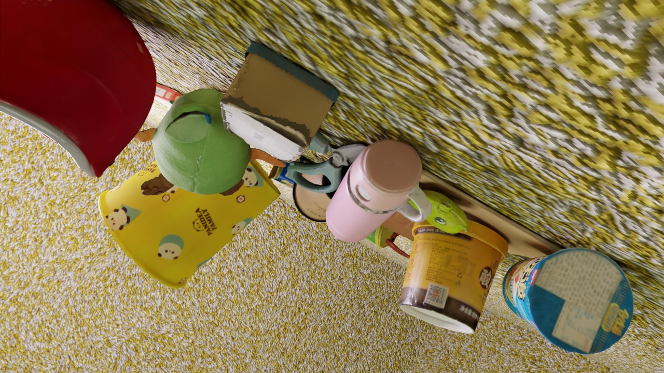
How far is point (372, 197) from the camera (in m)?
0.475
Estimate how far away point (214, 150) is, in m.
0.588
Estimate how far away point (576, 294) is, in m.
0.444
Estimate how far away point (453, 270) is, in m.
0.529
